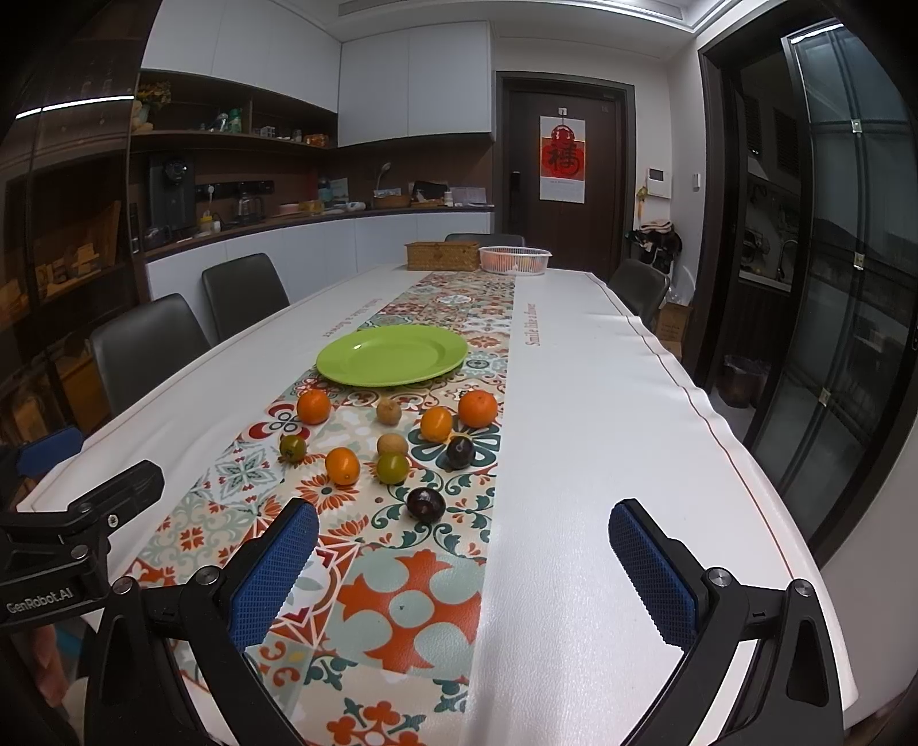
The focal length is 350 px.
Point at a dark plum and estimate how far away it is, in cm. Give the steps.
Location: (426, 504)
Opposite edges: (411, 490), (439, 518)
Span in the image = sqrt((439 - 411)^2 + (518 - 490)^2) = 40 px
True span: about 3.0 cm
Depth = focal length * true span / span in the image = 350 * 3.0 / 40 = 26.2 cm
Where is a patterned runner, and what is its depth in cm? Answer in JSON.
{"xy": [413, 609], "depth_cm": 19.3}
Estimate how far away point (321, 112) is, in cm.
157.3
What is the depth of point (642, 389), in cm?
45.0
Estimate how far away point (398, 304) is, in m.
0.815
